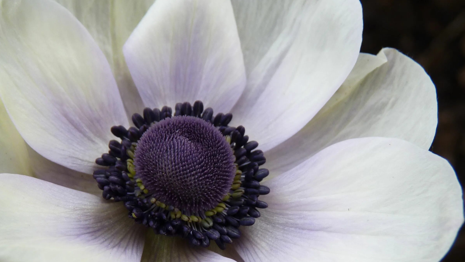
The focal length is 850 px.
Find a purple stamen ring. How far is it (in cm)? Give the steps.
Position in the image: (185, 174)
Opposite edges: (109, 150), (266, 204)
Span in pixels = sqrt((266 - 109)**2 + (204 - 150)**2) = 166 px
Real span ~ 2.5 cm
Distance from the camera = focal length * real span / span in pixels = 850 * 2.5 / 166 = 12.8 cm
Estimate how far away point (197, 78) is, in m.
0.138
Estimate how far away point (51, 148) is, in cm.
12.3
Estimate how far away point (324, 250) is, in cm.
12.1
